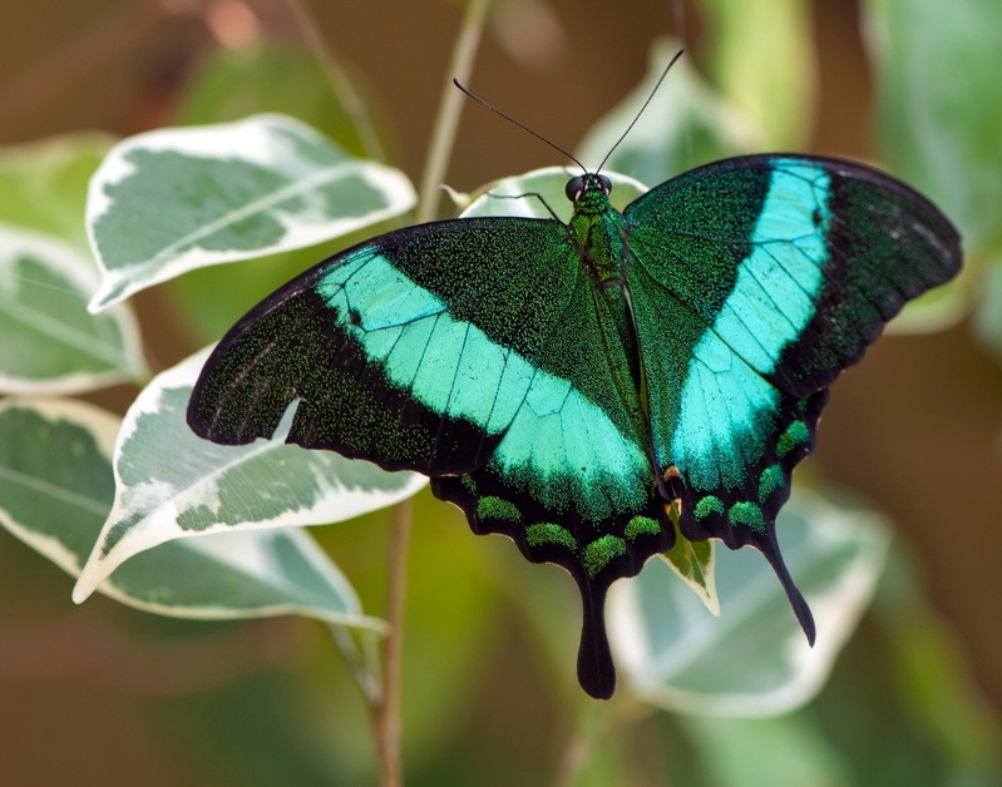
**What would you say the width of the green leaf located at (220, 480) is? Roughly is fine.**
2 centimeters

